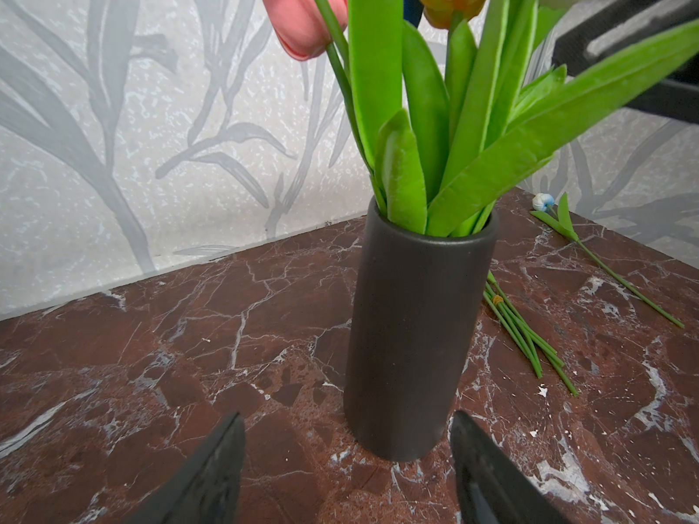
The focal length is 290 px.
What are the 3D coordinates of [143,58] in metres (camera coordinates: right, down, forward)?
(-0.252, -0.234, 0.357)

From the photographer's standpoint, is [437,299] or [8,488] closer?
[437,299]

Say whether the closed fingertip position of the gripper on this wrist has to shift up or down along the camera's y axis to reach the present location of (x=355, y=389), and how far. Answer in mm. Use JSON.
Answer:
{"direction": "down", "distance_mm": 47}

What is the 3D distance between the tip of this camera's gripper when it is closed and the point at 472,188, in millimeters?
103

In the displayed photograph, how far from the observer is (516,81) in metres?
0.12

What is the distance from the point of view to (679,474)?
25.8cm

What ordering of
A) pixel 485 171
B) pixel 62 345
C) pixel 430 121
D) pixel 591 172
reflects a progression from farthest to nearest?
1. pixel 591 172
2. pixel 62 345
3. pixel 430 121
4. pixel 485 171

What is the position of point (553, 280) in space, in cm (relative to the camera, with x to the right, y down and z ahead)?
(31.1, 2.7, 45.1)

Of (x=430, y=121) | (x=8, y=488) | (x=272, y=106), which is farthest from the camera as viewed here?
(x=272, y=106)

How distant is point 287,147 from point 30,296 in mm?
430

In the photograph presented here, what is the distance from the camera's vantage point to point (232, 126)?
442 millimetres

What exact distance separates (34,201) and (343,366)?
438mm

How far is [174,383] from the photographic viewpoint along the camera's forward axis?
12.48 inches

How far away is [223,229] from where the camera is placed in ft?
1.68

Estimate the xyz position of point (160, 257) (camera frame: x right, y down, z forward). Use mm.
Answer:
(-312, -6, 481)

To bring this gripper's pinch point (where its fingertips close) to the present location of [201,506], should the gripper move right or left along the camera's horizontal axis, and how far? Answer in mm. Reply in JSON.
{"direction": "left", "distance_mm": 33}

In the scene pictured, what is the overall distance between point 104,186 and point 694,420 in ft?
2.39

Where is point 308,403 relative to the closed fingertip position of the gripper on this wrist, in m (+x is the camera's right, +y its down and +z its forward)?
(-0.040, 0.086, 0.208)

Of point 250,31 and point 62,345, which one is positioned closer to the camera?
point 62,345

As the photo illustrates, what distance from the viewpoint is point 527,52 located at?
119 mm

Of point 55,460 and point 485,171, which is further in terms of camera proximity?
point 55,460

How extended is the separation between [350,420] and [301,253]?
280mm

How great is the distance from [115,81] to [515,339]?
57.1 cm

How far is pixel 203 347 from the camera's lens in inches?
13.87

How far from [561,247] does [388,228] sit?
0.51 m

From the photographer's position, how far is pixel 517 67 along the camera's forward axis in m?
0.12

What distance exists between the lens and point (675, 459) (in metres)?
0.27
